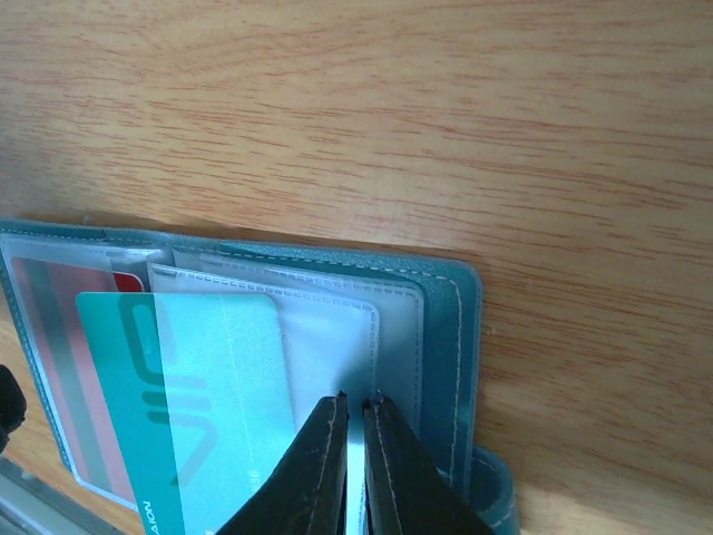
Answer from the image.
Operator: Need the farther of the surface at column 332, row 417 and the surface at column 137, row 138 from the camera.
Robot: The surface at column 137, row 138
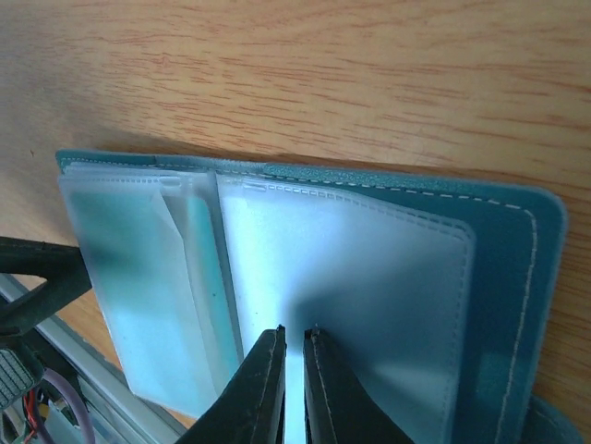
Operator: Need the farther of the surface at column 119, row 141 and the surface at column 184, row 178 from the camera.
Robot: The surface at column 119, row 141
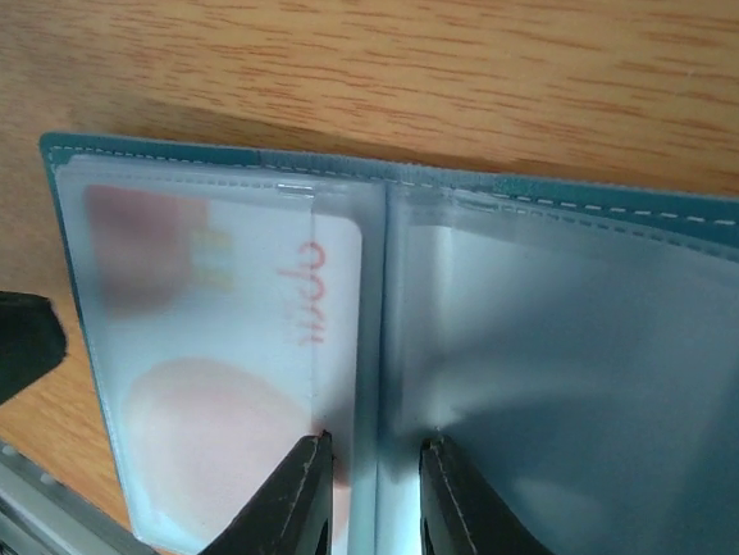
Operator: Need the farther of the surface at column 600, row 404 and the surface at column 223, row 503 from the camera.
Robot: The surface at column 223, row 503
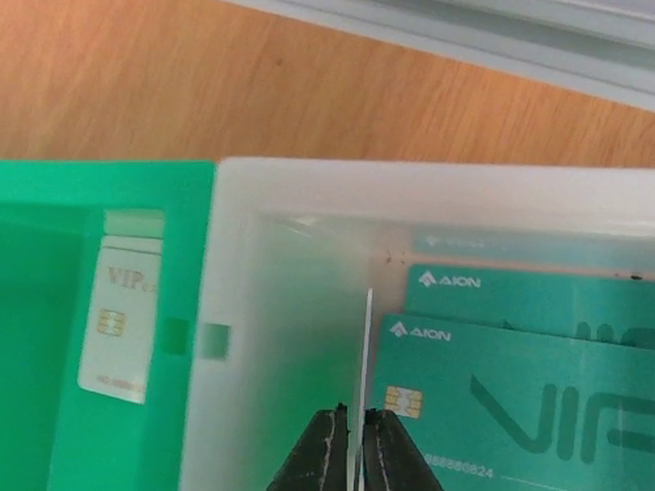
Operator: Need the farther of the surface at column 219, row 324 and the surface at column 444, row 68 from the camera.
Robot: The surface at column 444, row 68
